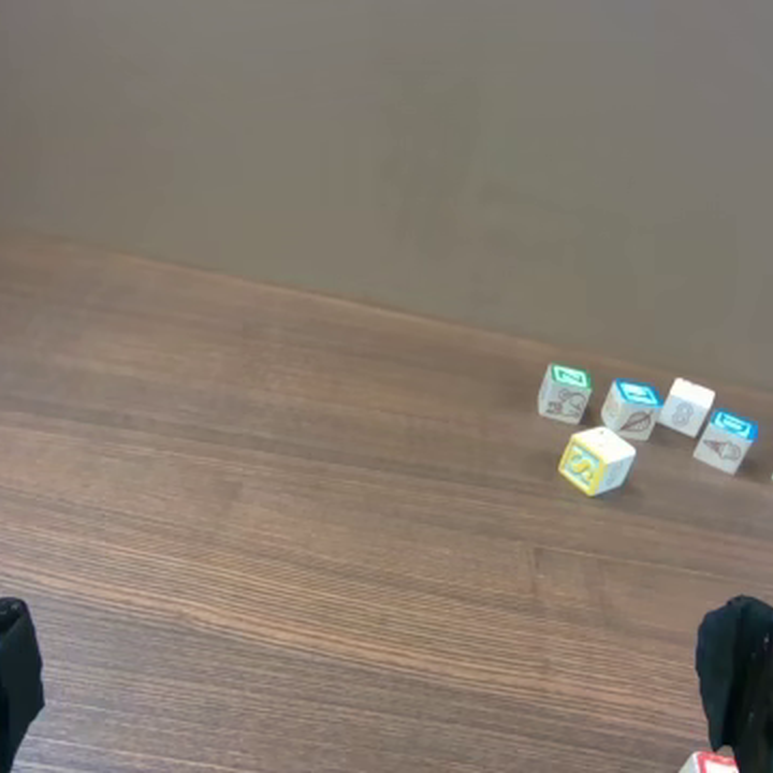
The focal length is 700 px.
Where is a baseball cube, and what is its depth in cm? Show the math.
Location: (630, 409)
Edges: (607, 401), (655, 417)
Size in the image = √((655 − 607)² + (417 − 401)²) = 51 px
Real size ≈ 3.6 cm
Distance from the camera = focal length × real size / size in the image = 700 × 3.6 / 51 = 49.4 cm
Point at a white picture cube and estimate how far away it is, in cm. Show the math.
Location: (731, 432)
Edges: (713, 467), (738, 417)
Size in the image = √((738 − 713)² + (467 − 417)²) = 56 px
Real size ≈ 3.9 cm
Distance from the camera = focal length × real size / size in the image = 700 × 3.9 / 56 = 48.8 cm
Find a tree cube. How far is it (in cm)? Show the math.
Location: (598, 460)
Edges: (570, 443), (623, 479)
Size in the image = √((623 − 570)² + (479 − 443)²) = 64 px
Real size ≈ 4.0 cm
Distance from the camera = focal length × real size / size in the image = 700 × 4.0 / 64 = 43.8 cm
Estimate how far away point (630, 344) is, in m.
0.63
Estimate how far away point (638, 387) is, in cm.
51.2
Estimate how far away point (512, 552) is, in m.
0.37
